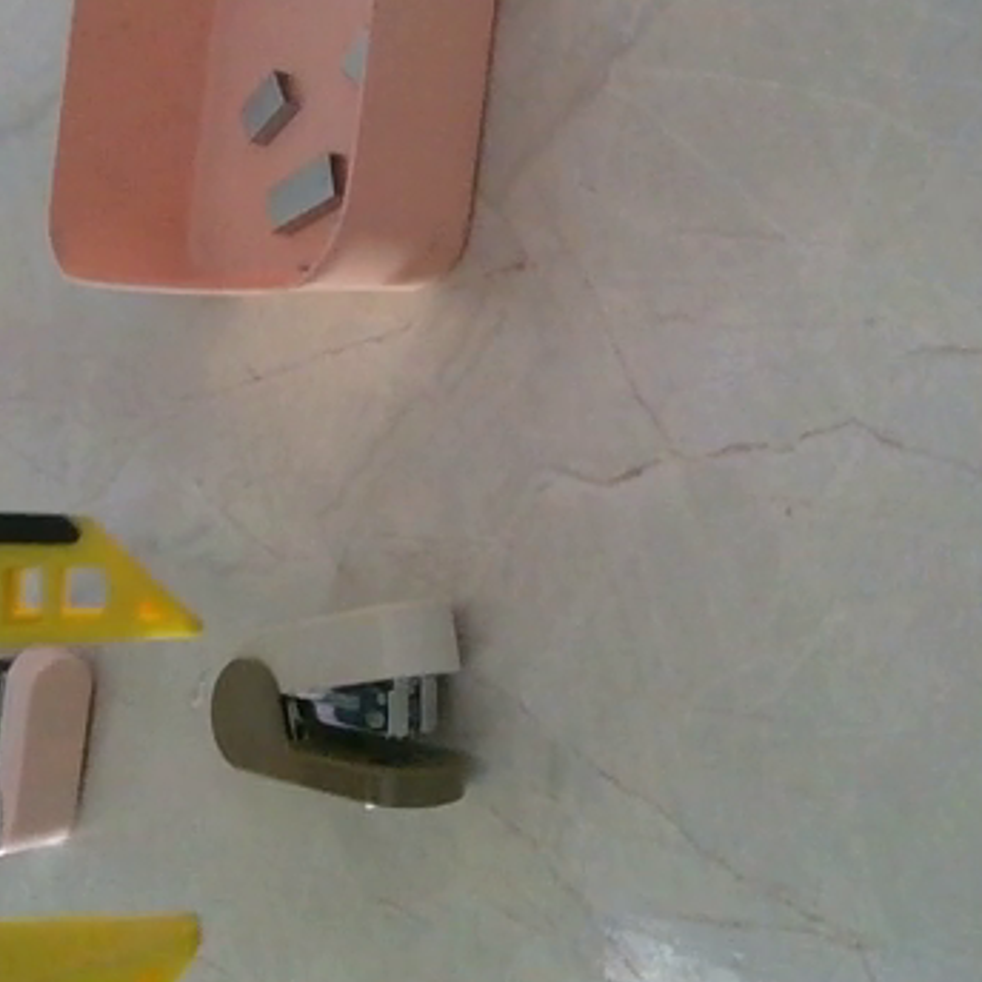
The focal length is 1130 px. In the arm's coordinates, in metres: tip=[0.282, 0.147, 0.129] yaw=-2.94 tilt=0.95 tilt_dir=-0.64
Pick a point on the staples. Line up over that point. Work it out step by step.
Staples: at (306, 189)
Going straight down, the gripper lands at: (947, 673)
Error right in the picture ≈ -0.145 m
Error up in the picture ≈ 0.115 m
Picture right, in the arm's axes = (cos(yaw), sin(yaw)) = (cos(-2.94), sin(-2.94)) = (-0.980, -0.200)
Picture up, in the arm's axes = (-sin(yaw), cos(yaw)) = (0.200, -0.980)
Move = error right × picture right + error up × picture up = -0.145 × (-0.980, -0.200) + 0.115 × (0.200, -0.980) = (0.165, -0.084) m
Target = tip + move = (0.282, 0.147) + (0.165, -0.084) = (0.447, 0.063) m
Length of the move = √(0.165² + (-0.084)²) = 0.185 m
Already lined up (within 0.02 m)? 0.185 ≥ 0.02, so no
